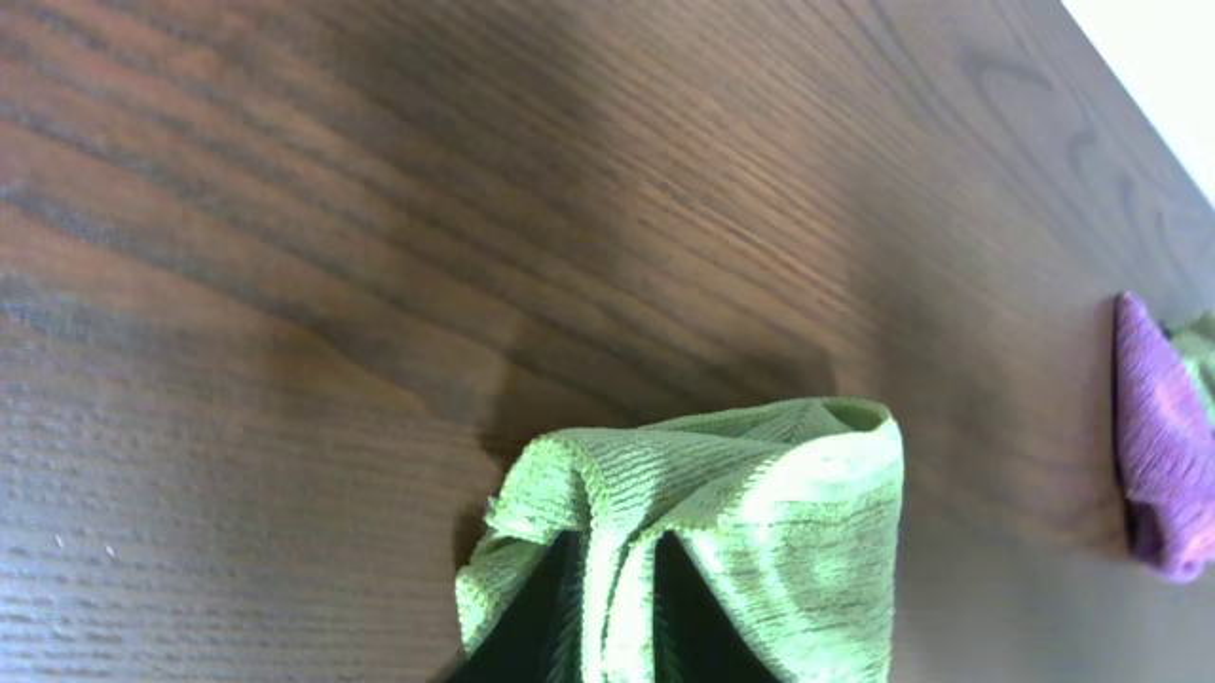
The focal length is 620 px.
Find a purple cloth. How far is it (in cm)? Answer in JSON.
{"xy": [1166, 437], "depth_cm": 40.8}
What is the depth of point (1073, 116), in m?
0.42
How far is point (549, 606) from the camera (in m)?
0.07
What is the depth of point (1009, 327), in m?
0.36
